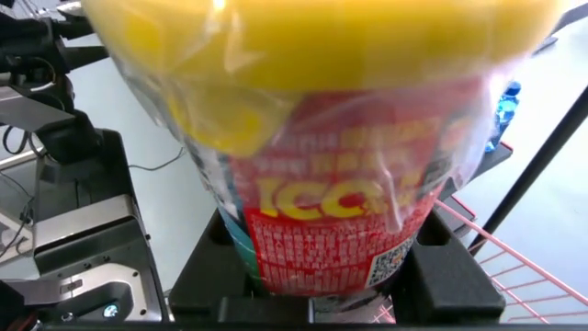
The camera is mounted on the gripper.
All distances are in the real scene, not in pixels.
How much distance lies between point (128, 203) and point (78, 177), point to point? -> Point (128, 203) and point (78, 177) are 0.110m apart.
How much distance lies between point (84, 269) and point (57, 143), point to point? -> Point (84, 269) and point (57, 143) are 0.224m apart.
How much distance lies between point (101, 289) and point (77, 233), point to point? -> Point (101, 289) and point (77, 233) are 0.096m apart.
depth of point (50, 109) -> In camera coordinates, point (50, 109) has a depth of 0.479m.
